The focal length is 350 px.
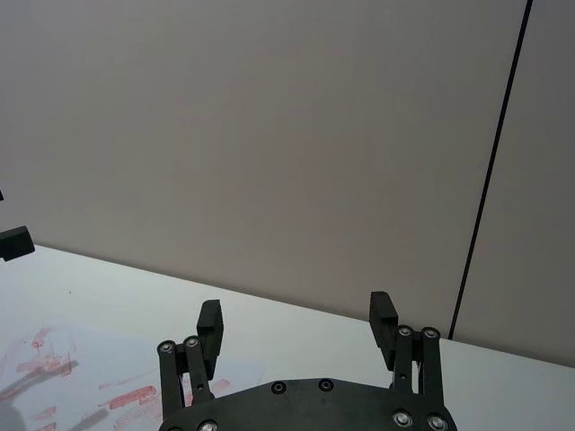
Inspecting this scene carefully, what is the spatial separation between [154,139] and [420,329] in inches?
17.92

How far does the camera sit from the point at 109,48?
48.9 cm

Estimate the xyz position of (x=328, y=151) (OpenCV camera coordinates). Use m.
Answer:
(0.049, -0.081, 0.444)

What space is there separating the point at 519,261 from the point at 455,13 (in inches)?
11.31

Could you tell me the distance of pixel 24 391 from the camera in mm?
346

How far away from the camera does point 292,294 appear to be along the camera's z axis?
51.2cm

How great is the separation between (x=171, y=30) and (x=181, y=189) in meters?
0.213

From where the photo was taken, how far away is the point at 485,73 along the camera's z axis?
37.6cm

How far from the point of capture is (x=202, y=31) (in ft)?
1.473

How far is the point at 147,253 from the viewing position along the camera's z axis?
565 millimetres

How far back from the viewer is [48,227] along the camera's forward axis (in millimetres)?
610

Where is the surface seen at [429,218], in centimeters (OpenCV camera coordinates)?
(17.1, 0.4, 43.1)

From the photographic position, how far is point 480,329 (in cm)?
44.8

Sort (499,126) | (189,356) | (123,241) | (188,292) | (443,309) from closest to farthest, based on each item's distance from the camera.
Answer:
1. (189,356)
2. (499,126)
3. (443,309)
4. (188,292)
5. (123,241)

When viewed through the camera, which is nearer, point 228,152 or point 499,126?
point 499,126

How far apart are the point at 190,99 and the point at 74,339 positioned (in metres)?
0.333

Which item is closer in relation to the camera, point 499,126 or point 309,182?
point 499,126

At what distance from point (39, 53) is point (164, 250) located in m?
0.345

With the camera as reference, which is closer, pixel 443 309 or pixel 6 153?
pixel 443 309

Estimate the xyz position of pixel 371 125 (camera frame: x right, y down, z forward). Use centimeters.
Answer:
(9.8, -10.8, 42.2)

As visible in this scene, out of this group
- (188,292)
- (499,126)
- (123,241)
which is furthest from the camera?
(123,241)

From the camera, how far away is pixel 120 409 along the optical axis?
13.06 inches

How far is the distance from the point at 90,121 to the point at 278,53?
1.015 ft
